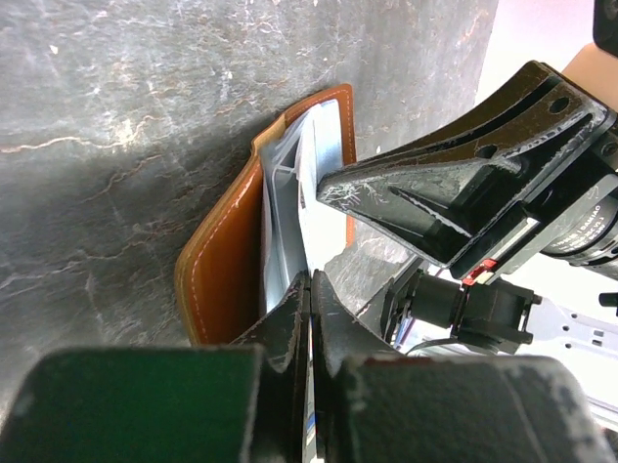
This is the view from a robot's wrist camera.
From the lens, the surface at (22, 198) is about 3.4 in away.
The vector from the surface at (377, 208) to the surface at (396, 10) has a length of 5.7 in.
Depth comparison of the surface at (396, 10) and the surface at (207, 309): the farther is the surface at (396, 10).
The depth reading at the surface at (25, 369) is 3.8 in.
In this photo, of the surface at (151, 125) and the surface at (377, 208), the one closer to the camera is the surface at (151, 125).
